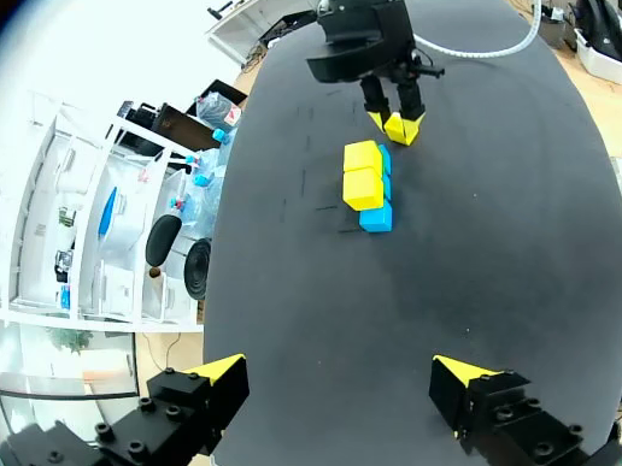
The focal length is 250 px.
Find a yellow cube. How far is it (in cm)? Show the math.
Pixel: (362, 194)
Edges: (362, 169), (362, 210)
Size in the image = 210 - 169 = 41 px
True size ≈ 4.0 cm
Depth = focal length · true size / size in the image = 250 · 4.0 / 41 = 24.4 cm
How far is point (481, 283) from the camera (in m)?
0.24
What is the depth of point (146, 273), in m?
1.20
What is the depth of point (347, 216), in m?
0.33
